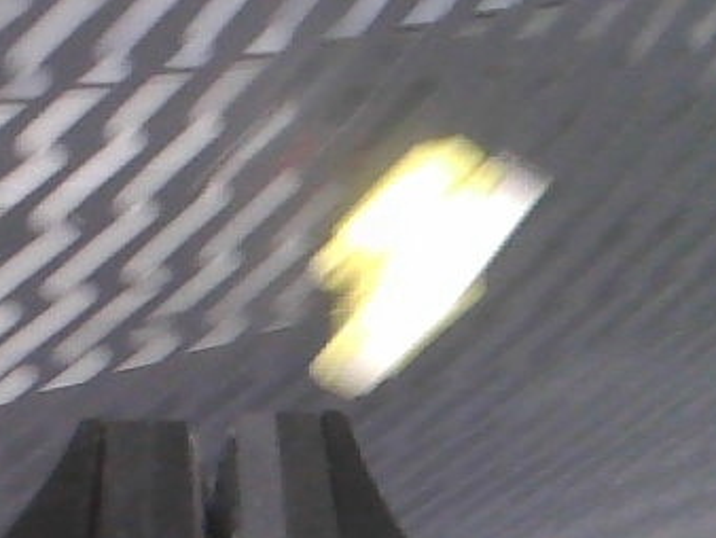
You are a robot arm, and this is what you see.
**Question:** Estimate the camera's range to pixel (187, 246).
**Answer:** Approximately 21.7 cm.

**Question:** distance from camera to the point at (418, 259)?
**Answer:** Approximately 24.0 cm.

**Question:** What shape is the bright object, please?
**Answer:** Irregular and elongated, with a notch

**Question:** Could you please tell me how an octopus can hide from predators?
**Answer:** An octopus can change the colour and texture of its skin to blend in with its surroundings.

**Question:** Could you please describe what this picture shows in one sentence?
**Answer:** A blurry, overexposed yellow and white object is seen against a grey background with rows of light slanted marks at the left, and dark gripper fingers at the bottom edge.

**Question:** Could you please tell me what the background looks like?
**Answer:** The background is a blurry grey surface, with rows of light slanted marks towards the upper left.

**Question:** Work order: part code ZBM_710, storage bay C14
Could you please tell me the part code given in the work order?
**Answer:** ZBM_710

